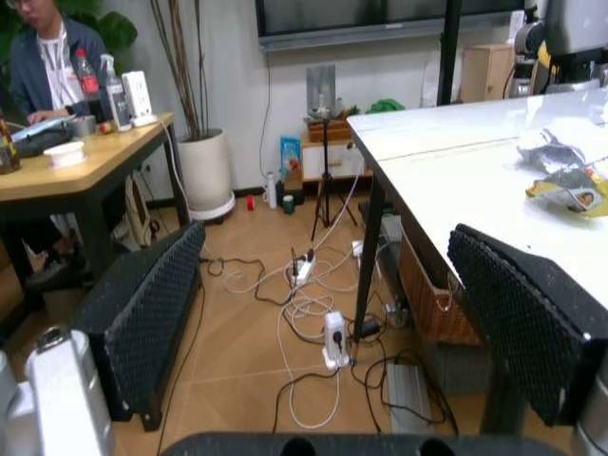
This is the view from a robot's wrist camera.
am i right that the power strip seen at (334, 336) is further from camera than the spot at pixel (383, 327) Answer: no
